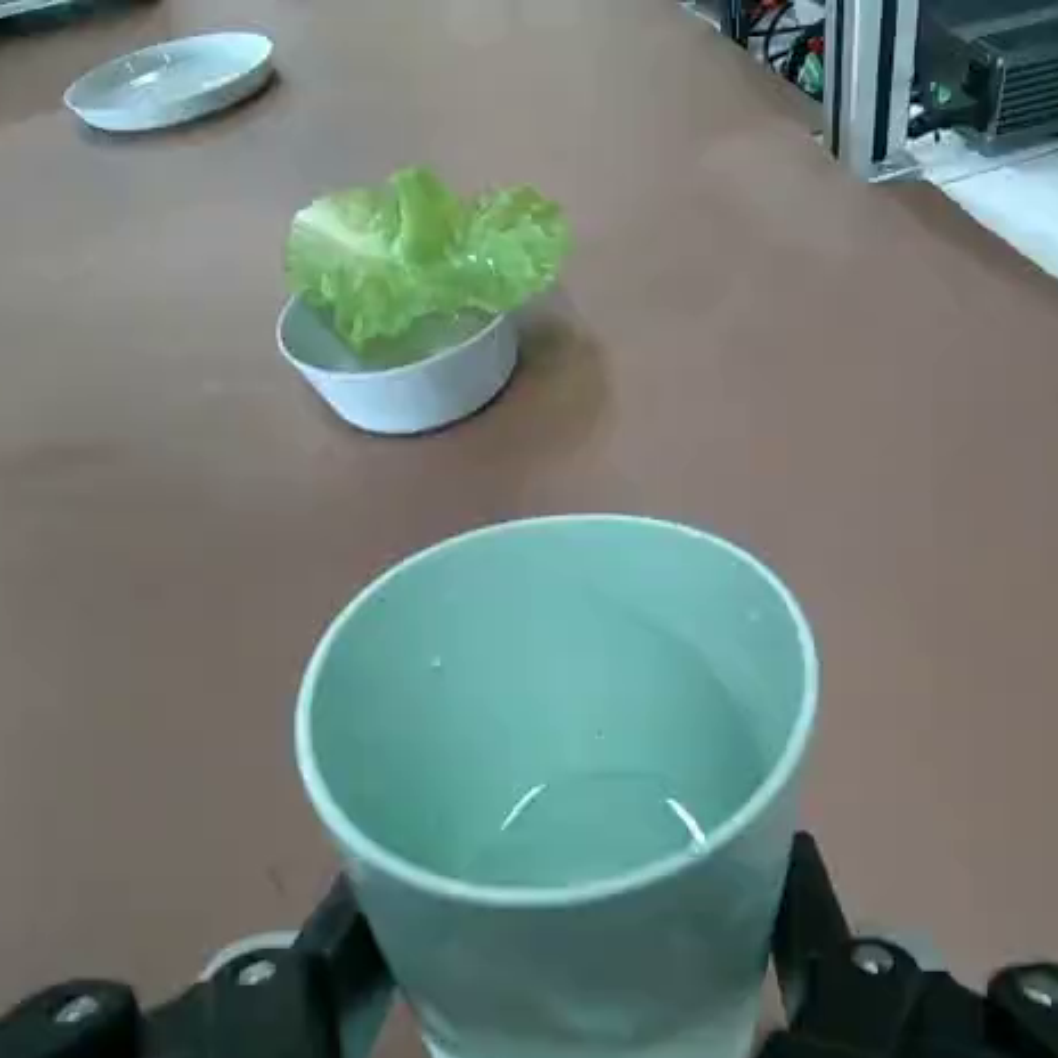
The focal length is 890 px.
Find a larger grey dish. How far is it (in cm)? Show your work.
Position in the image: (172, 78)
Endpoints: (74, 112), (271, 55)
Size in pixels = √((271 - 74)² + (112 - 55)²) = 205 px
Real size ≈ 17.3 cm
Distance = focal length × real size / size in pixels = 890 × 17.3 / 205 = 75.1 cm
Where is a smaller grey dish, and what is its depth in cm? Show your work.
Position in the image: (395, 379)
Endpoints: (287, 361), (510, 380)
Size in pixels = √((510 - 287)² + (380 - 361)²) = 224 px
Real size ≈ 10.2 cm
Distance = focal length × real size / size in pixels = 890 × 10.2 / 224 = 40.5 cm
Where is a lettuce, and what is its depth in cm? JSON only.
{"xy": [425, 251], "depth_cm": 43.9}
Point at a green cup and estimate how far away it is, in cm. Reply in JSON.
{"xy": [559, 785], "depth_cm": 16.3}
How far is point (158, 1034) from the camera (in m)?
0.096
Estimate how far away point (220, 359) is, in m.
0.499
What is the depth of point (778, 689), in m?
0.123
